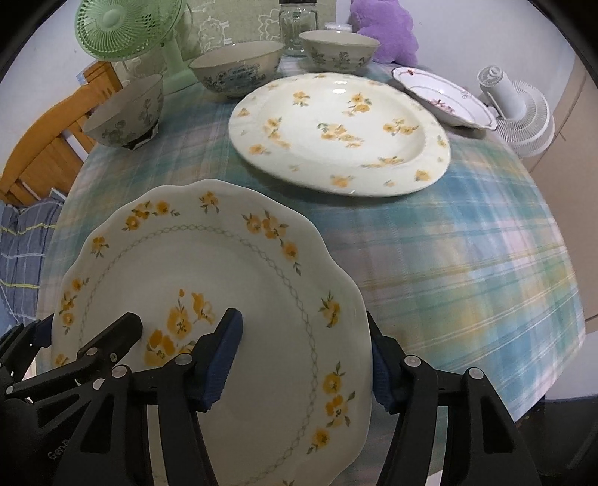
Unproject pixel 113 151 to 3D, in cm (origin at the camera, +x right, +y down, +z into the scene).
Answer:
(-27.2, -15.4, 23.2)

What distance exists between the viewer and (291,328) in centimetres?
11.2

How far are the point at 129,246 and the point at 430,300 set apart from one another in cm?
21.2

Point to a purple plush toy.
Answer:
(388, 29)

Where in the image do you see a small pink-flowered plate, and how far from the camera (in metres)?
(444,97), 0.253 metres

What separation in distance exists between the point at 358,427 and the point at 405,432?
3.8 centimetres

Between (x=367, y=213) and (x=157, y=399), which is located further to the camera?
(x=367, y=213)

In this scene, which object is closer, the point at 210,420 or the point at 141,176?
the point at 210,420

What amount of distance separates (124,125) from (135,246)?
6.53 inches

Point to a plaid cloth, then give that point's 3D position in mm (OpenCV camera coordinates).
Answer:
(467, 254), at (137, -1, 149)

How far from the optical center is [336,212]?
0.548 feet

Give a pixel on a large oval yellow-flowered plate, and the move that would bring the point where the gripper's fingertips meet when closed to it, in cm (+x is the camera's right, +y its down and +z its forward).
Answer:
[336,131], offset (3.7, -16.0, 7.2)

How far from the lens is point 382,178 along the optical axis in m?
0.139

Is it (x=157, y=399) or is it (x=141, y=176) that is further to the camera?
(x=141, y=176)

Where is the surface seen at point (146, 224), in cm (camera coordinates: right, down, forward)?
(-10.3, -2.1, 13.2)

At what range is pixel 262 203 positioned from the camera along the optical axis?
4.74 inches

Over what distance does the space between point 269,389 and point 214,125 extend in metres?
0.264

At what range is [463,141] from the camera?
0.211 metres

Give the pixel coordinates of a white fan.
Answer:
(519, 116)

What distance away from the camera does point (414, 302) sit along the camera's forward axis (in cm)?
13.8

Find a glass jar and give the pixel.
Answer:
(296, 26)

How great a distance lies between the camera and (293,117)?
0.206 metres

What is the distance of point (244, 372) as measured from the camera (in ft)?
0.359
